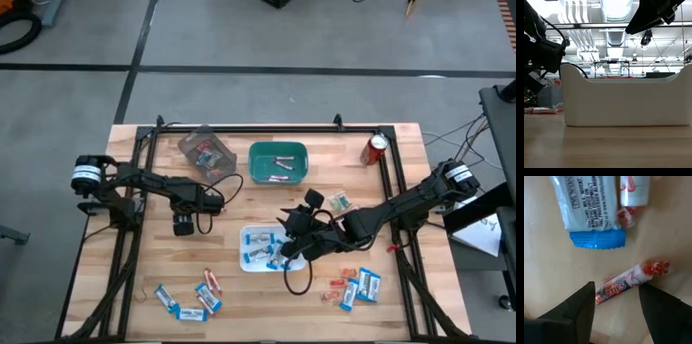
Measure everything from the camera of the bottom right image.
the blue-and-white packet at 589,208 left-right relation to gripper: left
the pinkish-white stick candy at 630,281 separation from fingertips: 0.5 inches
